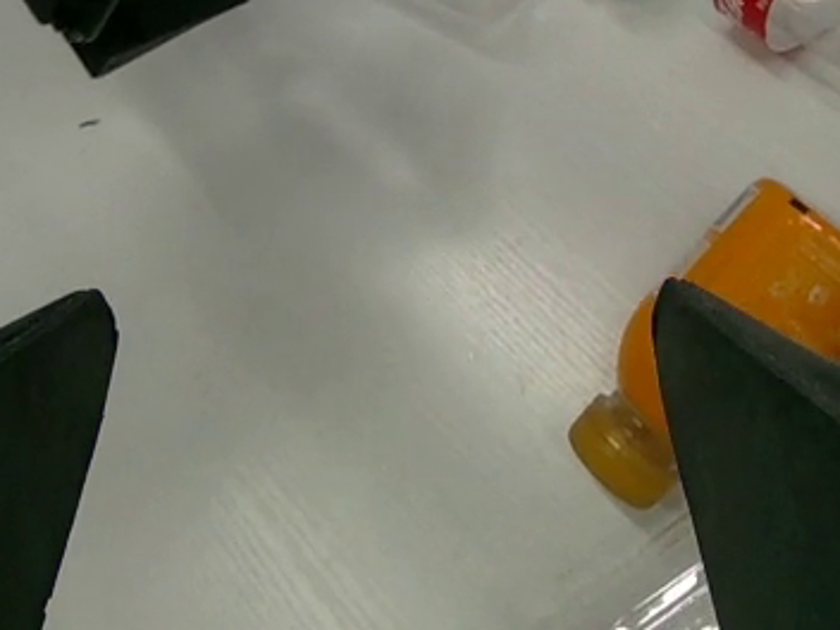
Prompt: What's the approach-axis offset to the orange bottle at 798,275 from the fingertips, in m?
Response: roughly 0.09 meters

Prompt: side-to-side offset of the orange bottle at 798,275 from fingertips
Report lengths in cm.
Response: right 13 centimeters

